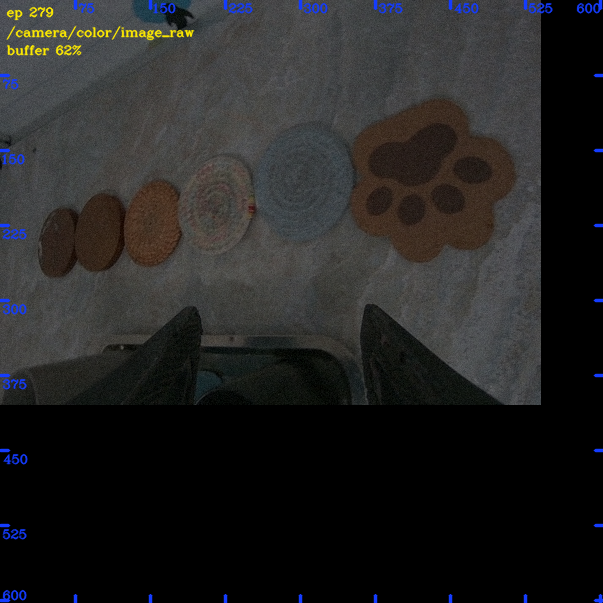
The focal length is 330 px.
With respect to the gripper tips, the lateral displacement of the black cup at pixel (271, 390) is 0.004 m to the left.
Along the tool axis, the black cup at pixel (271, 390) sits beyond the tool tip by 0.069 m.
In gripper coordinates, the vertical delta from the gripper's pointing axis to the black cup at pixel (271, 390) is 0.131 m down.
